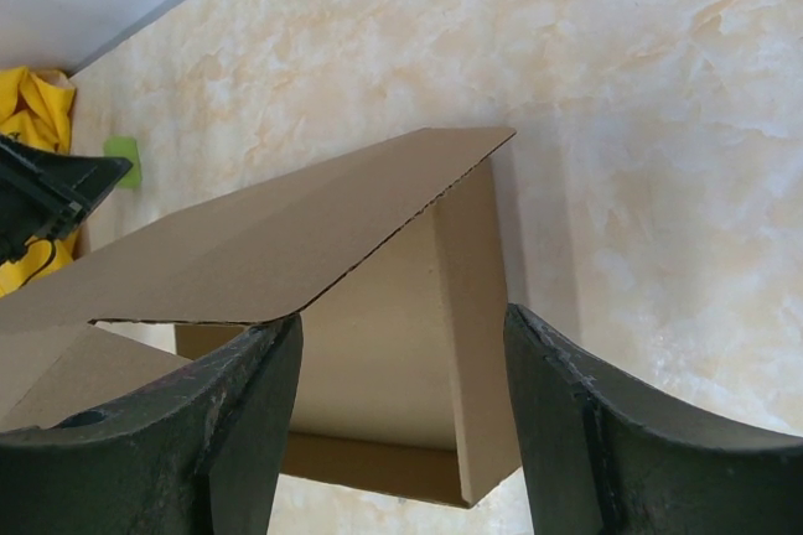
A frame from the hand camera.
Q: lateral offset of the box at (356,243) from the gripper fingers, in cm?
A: From here, 1.5 centimeters left.
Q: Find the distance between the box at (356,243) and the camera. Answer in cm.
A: About 16.9 centimeters.
